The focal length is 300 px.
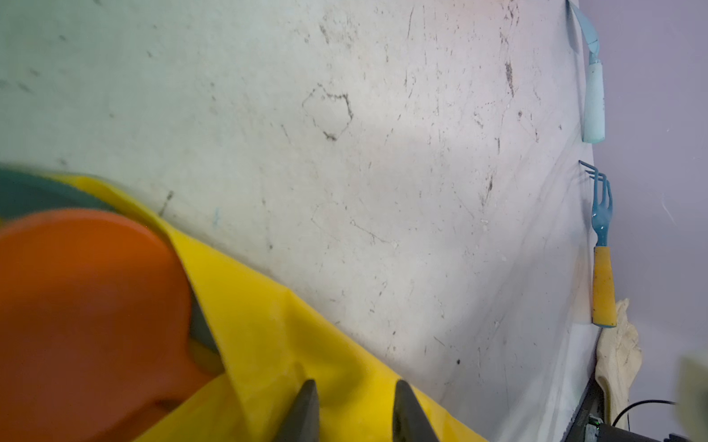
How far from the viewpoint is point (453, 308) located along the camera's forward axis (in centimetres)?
17.3

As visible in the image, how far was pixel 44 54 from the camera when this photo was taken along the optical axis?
2.71 inches

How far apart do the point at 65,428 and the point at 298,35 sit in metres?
0.124

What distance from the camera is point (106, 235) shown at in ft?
0.210

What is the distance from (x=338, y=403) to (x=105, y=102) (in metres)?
0.107

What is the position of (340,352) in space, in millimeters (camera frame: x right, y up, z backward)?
(-5, -43, -104)

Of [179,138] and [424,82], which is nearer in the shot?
[179,138]

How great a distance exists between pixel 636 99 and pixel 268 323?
0.678 meters

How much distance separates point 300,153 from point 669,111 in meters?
0.649

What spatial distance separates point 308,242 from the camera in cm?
11.1

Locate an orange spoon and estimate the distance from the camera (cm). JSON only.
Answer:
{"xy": [58, 325], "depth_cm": 6.0}

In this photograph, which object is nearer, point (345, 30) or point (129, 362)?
point (129, 362)

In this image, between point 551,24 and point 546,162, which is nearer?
point 546,162

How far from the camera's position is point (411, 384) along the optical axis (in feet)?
0.472

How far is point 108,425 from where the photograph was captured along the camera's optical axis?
66 mm

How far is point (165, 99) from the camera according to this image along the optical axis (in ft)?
0.274

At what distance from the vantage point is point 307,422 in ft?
0.247

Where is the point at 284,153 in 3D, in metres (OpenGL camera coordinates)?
(-0.024, 0.022, -0.107)
